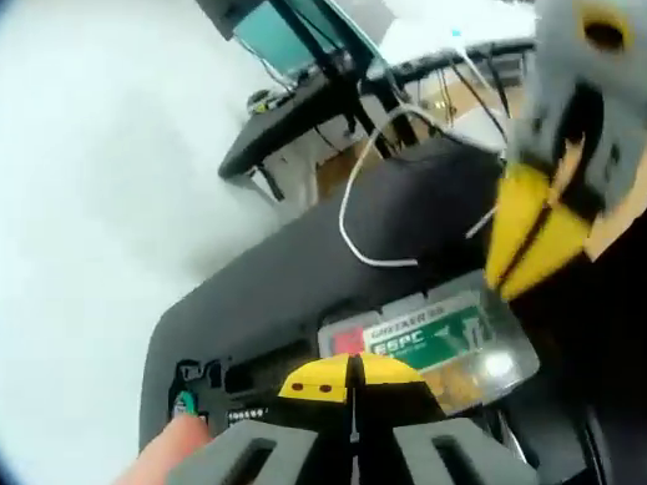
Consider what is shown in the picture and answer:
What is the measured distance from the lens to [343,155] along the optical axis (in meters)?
1.729

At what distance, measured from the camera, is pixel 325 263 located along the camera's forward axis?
0.843 feet

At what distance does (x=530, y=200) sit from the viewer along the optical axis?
87mm

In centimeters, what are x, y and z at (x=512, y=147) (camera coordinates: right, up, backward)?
(9.0, 4.6, -9.7)

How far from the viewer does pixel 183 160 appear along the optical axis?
2.764 feet

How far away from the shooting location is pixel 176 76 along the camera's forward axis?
910 mm

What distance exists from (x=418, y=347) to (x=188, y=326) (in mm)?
354

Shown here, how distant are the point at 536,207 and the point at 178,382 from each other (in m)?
0.360

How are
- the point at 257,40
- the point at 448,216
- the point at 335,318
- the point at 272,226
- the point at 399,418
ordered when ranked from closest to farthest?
the point at 399,418 < the point at 335,318 < the point at 448,216 < the point at 257,40 < the point at 272,226

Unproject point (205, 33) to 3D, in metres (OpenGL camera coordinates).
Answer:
(-0.879, 1.444, -1.275)

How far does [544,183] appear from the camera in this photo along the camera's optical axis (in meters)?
0.086

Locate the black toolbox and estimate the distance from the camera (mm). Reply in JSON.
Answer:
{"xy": [257, 288], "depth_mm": 297}

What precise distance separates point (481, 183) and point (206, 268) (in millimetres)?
772

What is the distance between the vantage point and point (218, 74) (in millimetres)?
1286

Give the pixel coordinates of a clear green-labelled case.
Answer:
(424,345)

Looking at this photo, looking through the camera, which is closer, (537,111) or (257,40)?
(537,111)

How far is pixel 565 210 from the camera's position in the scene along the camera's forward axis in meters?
0.077

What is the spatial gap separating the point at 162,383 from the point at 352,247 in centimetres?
36.1

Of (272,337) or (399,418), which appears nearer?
(399,418)
